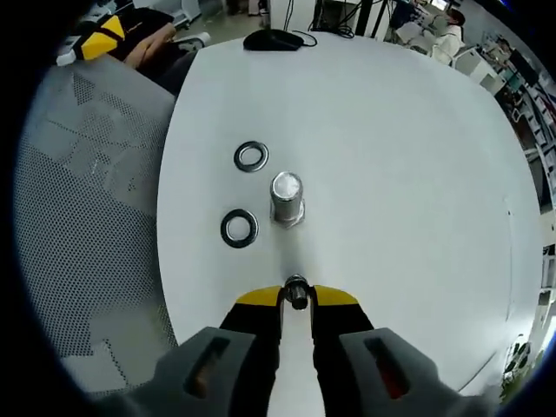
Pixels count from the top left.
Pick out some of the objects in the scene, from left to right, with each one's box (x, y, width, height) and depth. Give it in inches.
metal ring washer: [221, 208, 38, 40]; 6.5 in
metal ring washer: [234, 141, 34, 32]; 7.3 in
silver metal bolt: [270, 171, 35, 57]; 4.7 in

